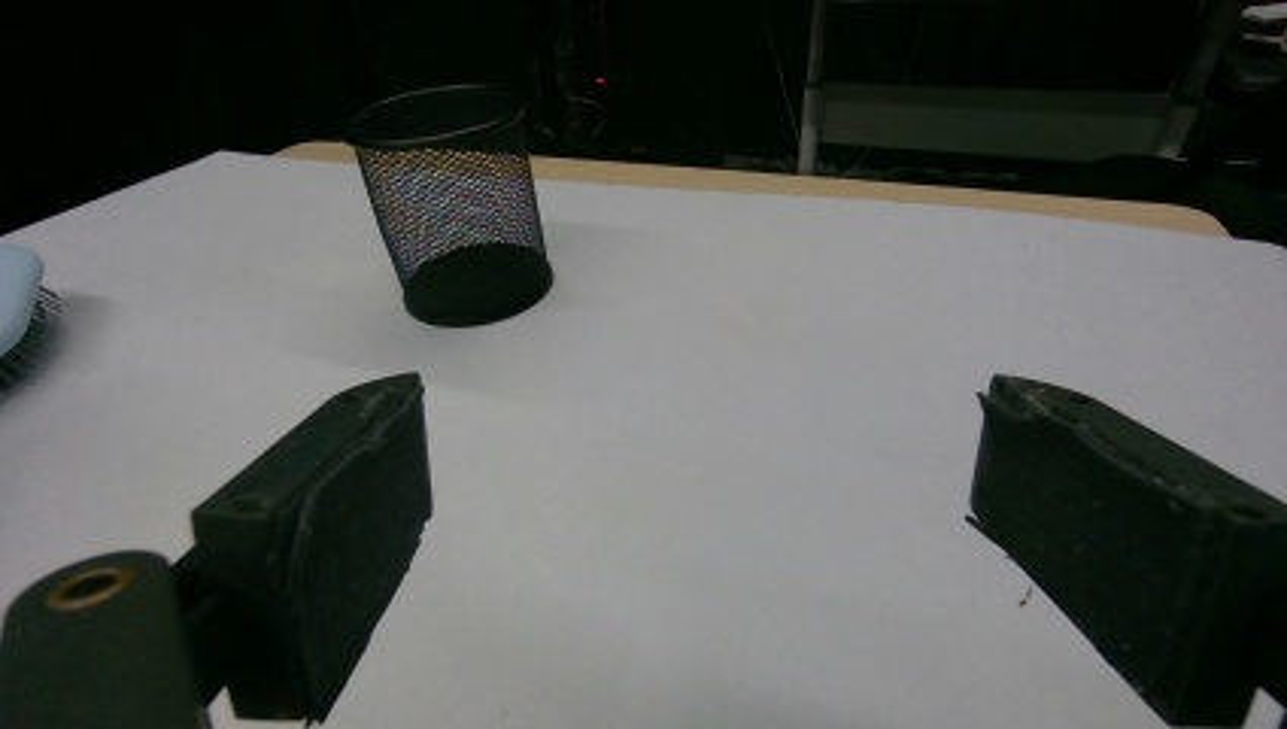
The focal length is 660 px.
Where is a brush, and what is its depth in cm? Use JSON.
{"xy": [34, 344], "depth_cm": 35.1}
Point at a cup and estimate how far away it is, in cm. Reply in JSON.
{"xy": [435, 138], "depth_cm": 28.0}
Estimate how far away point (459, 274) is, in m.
0.32
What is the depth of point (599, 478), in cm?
24.8
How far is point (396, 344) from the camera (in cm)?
32.9
